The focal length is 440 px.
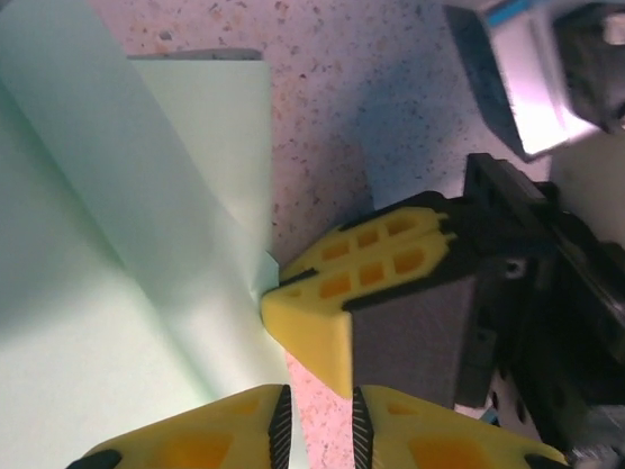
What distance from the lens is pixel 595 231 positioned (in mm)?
124

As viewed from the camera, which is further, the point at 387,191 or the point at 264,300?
the point at 387,191

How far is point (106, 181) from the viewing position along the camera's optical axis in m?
0.10

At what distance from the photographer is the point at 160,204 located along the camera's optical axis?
4.54 inches

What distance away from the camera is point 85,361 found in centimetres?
11.3

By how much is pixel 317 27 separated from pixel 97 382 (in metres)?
0.12

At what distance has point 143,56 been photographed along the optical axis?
0.11m

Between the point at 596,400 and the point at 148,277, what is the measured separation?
11.6cm

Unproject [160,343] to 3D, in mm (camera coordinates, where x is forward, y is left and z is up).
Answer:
(127, 44, -32)

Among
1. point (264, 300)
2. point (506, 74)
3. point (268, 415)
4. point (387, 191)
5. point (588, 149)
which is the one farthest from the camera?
point (387, 191)

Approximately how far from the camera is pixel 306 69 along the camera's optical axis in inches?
5.56

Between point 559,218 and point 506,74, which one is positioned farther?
point 559,218

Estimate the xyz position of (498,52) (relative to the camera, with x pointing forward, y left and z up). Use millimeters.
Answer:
(96, -41, 40)

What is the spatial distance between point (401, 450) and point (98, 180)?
0.289 ft

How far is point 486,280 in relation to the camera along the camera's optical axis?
0.12 metres

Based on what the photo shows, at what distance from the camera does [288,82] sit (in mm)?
137

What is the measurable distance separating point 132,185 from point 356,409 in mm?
75

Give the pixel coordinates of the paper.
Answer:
(92, 258)
